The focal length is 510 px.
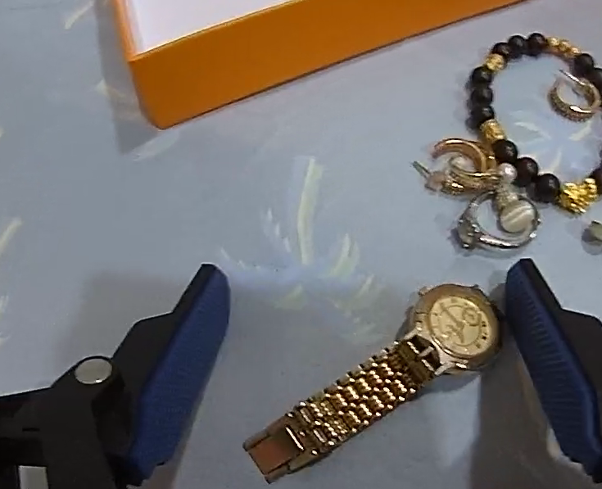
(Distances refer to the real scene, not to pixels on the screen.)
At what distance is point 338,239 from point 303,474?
62 millimetres

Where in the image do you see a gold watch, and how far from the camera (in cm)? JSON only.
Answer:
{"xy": [387, 374], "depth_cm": 11.2}

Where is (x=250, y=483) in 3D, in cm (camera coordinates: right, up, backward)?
(-1.3, -5.7, -11.0)

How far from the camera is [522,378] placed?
0.370ft

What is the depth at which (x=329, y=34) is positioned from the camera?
0.490 ft

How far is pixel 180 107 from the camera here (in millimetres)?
152

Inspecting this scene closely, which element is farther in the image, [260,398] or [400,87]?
[400,87]

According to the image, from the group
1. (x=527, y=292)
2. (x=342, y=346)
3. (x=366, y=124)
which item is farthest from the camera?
(x=366, y=124)

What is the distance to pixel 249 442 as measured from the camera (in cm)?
11.3

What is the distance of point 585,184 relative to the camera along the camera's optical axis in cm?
12.7

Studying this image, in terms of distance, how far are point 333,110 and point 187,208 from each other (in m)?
0.06

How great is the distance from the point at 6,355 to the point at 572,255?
16.3 centimetres

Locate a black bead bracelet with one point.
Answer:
(551,128)

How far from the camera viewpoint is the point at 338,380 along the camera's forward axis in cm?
11.9

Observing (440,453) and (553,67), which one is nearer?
(440,453)

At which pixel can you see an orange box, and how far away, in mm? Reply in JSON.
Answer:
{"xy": [380, 30], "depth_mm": 156}

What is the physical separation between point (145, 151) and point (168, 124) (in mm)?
12

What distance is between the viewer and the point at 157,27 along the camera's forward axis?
0.18m

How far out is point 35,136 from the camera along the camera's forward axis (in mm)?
165

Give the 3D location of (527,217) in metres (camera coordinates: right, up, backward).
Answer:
(0.061, 0.006, -0.127)
